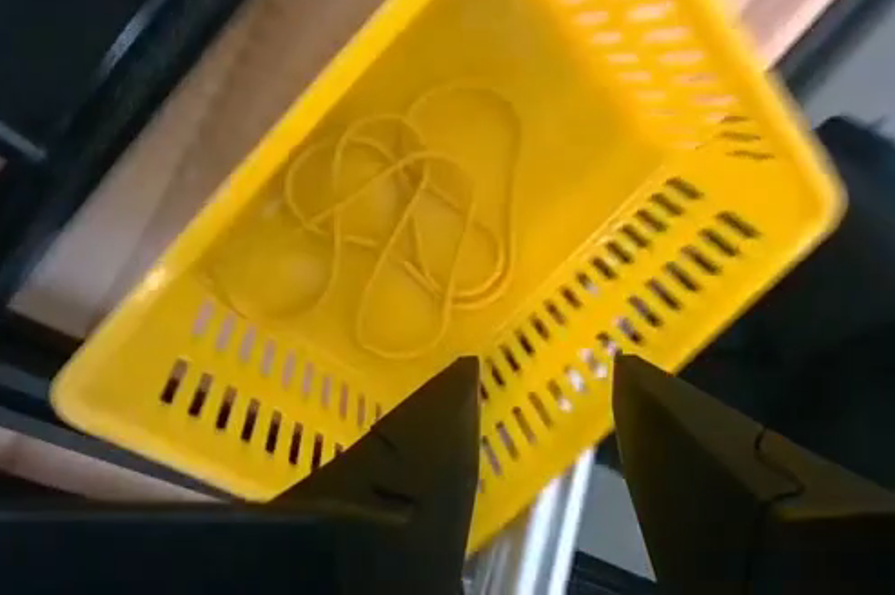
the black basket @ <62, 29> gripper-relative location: left: 4 inches, up: 2 inches and forward: 2 inches
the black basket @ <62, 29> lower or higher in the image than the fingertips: higher
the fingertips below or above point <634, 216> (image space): below
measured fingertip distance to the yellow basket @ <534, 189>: 3 inches
